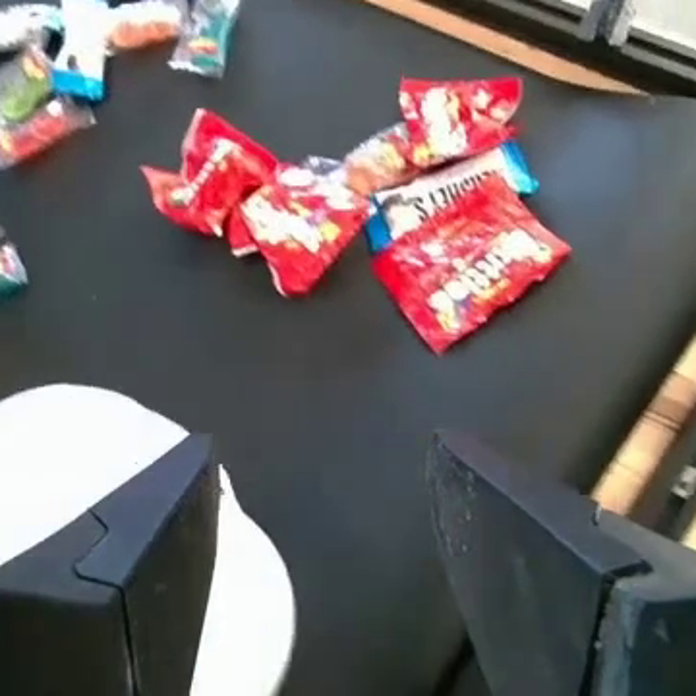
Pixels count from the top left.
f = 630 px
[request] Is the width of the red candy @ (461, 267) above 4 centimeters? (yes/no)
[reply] Yes.
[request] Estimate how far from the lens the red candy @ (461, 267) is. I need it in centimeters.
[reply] 32.0
